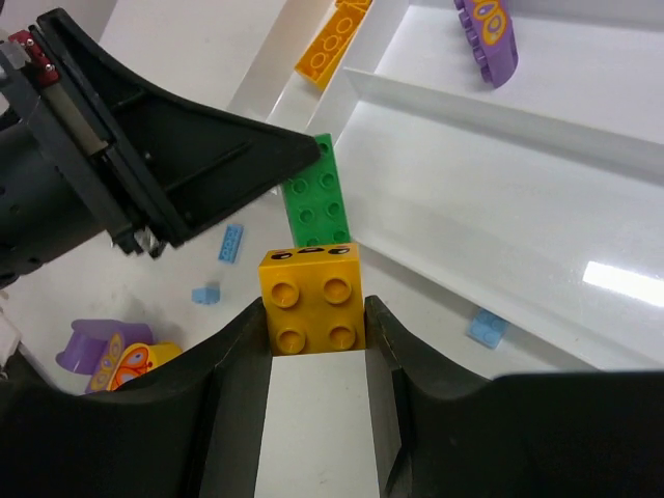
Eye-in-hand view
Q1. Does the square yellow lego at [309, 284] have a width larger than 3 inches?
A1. nope

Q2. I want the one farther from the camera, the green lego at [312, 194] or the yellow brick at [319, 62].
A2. the yellow brick

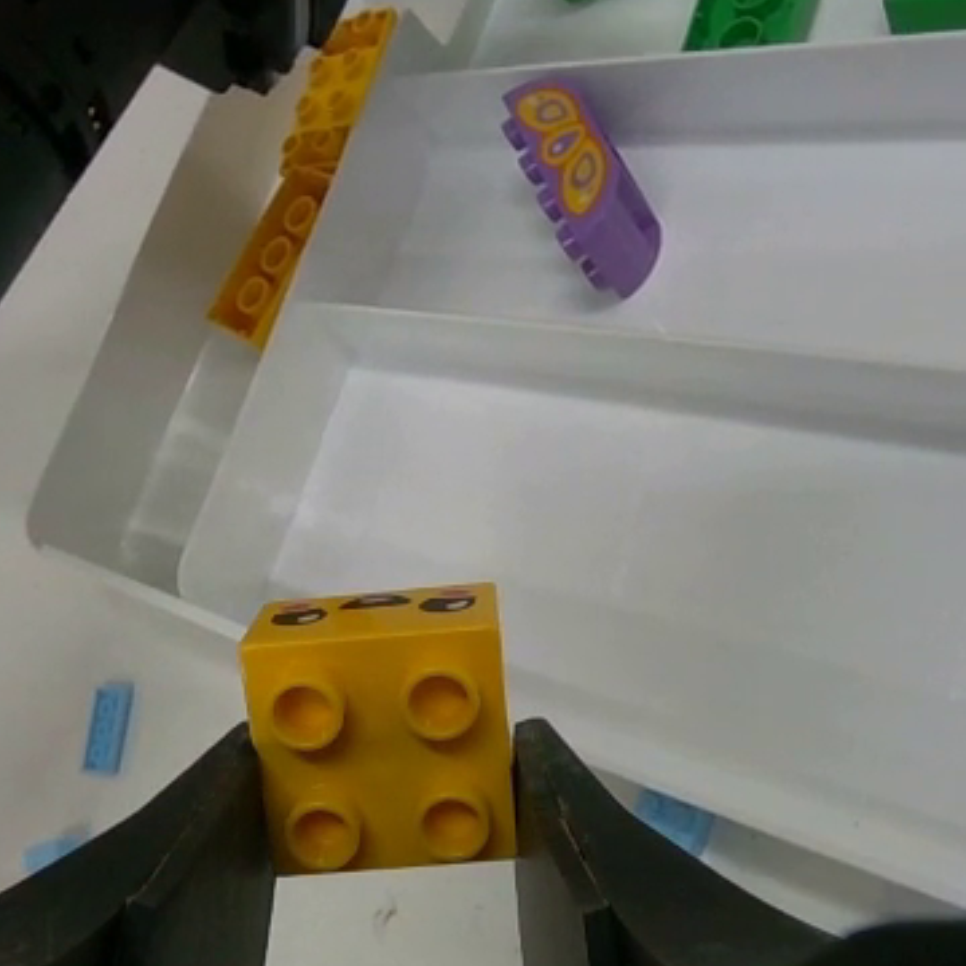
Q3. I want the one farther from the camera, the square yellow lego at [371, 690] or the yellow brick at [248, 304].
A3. the yellow brick

